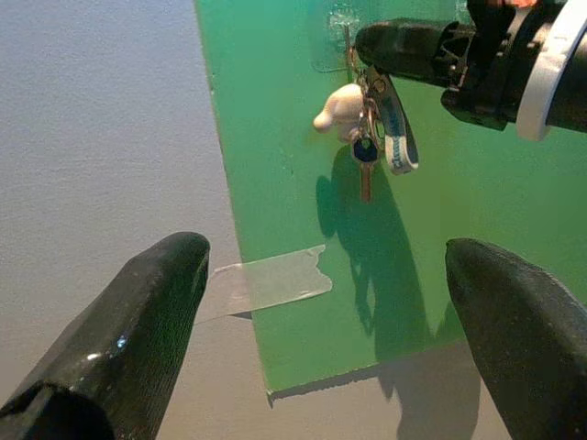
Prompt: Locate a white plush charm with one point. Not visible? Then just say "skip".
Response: 338,109

